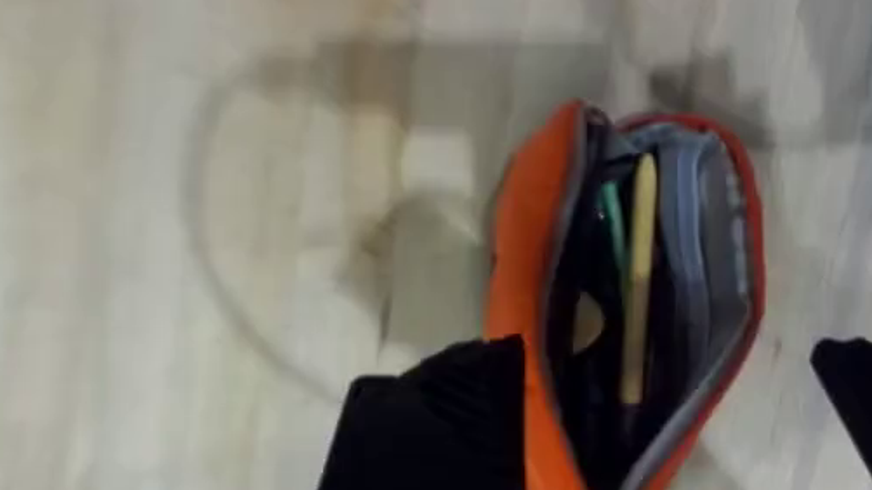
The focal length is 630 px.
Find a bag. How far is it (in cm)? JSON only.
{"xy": [607, 447], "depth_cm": 29.7}
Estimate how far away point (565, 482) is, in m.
0.24
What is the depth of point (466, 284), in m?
0.32
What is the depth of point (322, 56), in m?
0.29
